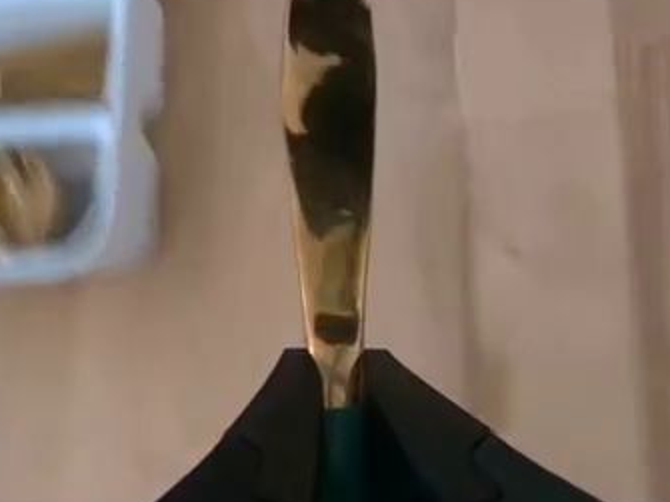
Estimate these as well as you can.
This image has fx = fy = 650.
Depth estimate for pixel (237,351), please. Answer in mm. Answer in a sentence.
The z-distance from the camera to pixel (237,351) is 212 millimeters.
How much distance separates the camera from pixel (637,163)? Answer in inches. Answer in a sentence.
The distance from the camera to pixel (637,163) is 7.5 inches.
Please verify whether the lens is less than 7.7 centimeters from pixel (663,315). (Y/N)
N
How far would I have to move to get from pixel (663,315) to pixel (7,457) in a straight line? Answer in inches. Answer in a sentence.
As the crow flies, pixel (663,315) to pixel (7,457) is 8.8 inches.
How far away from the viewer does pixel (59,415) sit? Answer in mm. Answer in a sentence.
Looking through the camera, pixel (59,415) is about 226 millimeters away.
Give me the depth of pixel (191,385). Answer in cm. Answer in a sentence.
From the viewpoint of this photo, pixel (191,385) is 21.4 centimeters away.
